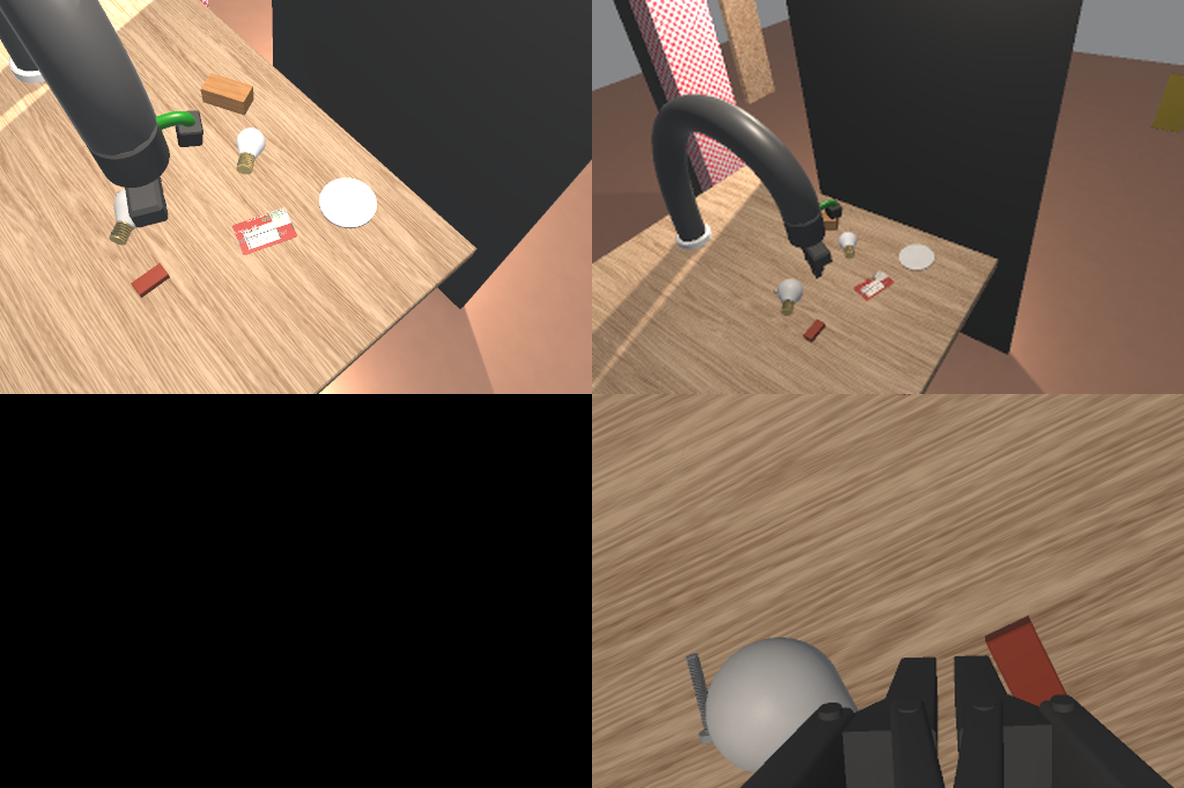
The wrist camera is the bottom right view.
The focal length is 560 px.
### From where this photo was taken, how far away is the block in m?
0.256

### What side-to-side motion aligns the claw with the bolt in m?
0.116 left

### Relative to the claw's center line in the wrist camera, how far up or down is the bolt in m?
0.058 down

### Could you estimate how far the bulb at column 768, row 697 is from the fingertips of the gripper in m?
0.106

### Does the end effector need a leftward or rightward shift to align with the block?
right

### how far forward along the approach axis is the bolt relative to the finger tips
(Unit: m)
0.119

